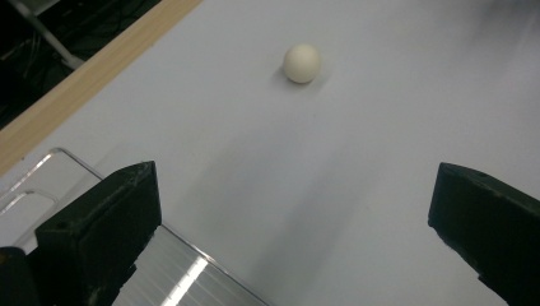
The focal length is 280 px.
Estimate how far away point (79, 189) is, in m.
0.289
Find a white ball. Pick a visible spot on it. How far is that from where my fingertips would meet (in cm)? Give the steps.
Where the fingertips would meet: pixel (293, 171), depth ≈ 11.4 cm
White ball: pixel (302, 56), depth ≈ 28.1 cm
Ahead = object depth - fingertip depth = 28.1 - 11.4 = 16.7 cm
Right of the fingertips ≈ 2.3 cm
Down from the fingertips ≈ -10.6 cm
Total distance = √(ahead² + right² + down²) = √(16.7² + 2.3² + (-10.6)²) = 19.9 cm
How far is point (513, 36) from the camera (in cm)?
30.8
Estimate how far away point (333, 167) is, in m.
0.261
